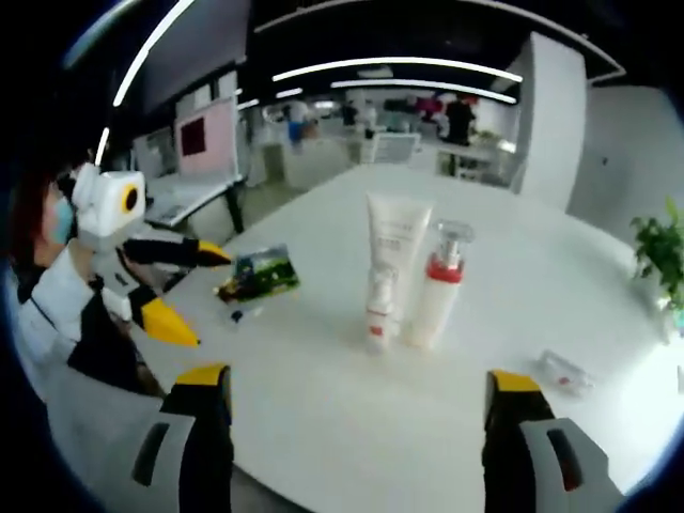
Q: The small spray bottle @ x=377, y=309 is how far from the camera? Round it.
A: 9 in
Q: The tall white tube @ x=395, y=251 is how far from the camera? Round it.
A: 9 in
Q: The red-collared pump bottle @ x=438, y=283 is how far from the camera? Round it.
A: 8 in
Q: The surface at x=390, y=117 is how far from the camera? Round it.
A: 134 in
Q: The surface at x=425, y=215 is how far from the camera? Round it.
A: 8 in
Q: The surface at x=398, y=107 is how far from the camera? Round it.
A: 128 in
